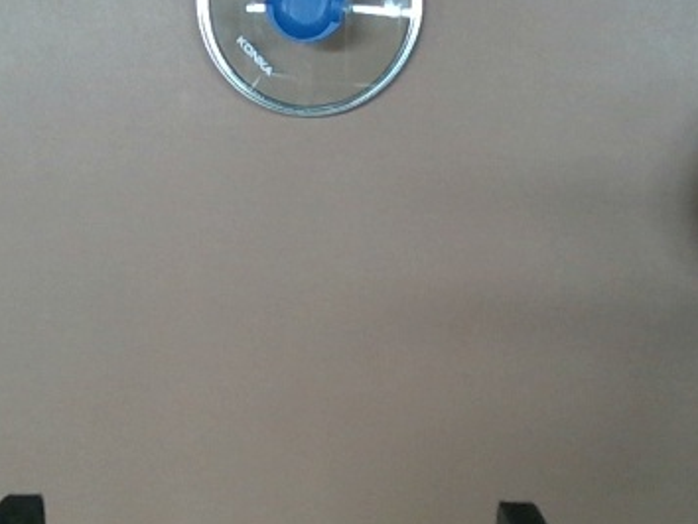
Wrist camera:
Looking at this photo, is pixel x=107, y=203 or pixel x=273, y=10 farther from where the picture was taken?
Pixel x=107, y=203.
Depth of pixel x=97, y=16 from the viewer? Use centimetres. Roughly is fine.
58 cm.
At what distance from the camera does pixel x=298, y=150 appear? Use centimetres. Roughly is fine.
61 cm.
